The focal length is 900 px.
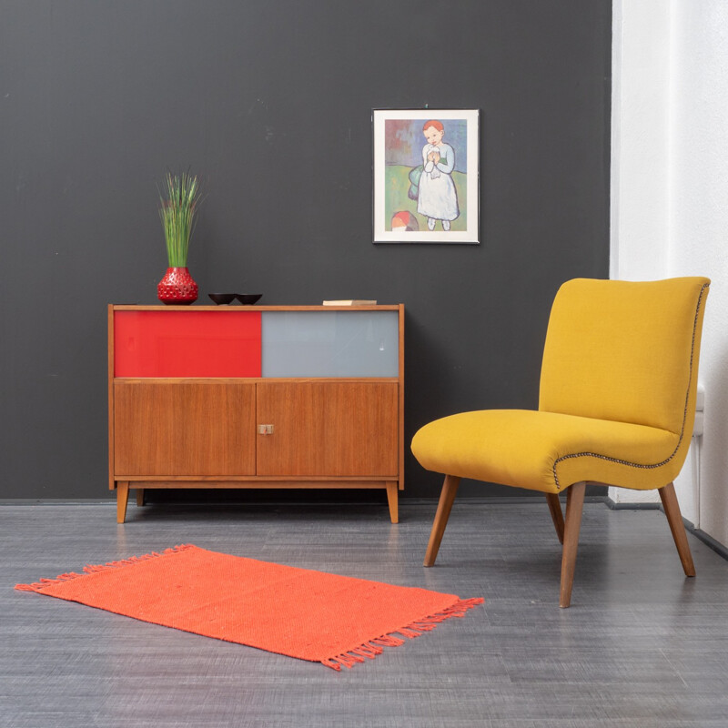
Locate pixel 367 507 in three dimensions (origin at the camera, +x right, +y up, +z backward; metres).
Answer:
(0.01, -0.65, -4.04)

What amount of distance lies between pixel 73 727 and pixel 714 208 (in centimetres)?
279

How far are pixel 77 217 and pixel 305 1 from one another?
56.3 inches

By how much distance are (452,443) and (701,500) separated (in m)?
1.24

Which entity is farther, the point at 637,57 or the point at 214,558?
the point at 637,57

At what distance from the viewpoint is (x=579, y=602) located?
8.65ft

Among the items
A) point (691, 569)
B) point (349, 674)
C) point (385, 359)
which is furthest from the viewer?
point (385, 359)

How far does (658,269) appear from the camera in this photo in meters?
3.98

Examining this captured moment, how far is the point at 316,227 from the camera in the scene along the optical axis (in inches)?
162

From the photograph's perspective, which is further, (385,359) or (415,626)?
(385,359)

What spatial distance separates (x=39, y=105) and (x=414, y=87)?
67.2 inches

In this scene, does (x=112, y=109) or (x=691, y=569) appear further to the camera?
(x=112, y=109)

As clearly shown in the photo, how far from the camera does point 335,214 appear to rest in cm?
412

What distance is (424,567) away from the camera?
302 cm

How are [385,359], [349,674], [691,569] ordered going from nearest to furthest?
[349,674] < [691,569] < [385,359]

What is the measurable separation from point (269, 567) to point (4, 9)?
284 cm

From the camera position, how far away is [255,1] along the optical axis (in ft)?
13.4

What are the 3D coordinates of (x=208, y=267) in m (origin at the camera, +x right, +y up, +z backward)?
(-0.72, 0.44, -4.13)

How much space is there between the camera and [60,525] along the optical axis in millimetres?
3693

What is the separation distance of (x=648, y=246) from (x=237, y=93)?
6.47ft

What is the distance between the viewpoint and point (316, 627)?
7.82ft

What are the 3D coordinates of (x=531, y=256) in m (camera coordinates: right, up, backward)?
(0.77, 0.50, -4.12)

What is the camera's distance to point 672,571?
297 centimetres
